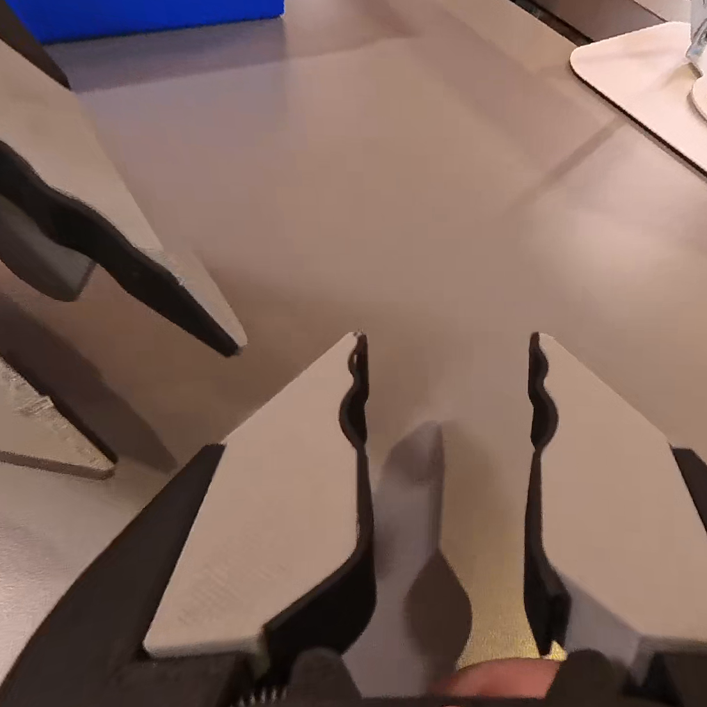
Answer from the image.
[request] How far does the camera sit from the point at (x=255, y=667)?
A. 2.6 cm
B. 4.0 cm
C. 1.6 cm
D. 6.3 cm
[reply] D.
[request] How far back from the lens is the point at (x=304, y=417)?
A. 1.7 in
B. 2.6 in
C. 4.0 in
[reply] C.
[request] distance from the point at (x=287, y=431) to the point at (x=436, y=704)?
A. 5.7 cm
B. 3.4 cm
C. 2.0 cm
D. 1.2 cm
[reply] A.
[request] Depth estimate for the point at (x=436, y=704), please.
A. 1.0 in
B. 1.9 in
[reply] B.
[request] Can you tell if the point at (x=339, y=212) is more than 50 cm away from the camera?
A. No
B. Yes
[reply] A.
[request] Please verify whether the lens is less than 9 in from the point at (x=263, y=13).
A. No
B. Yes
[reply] A.
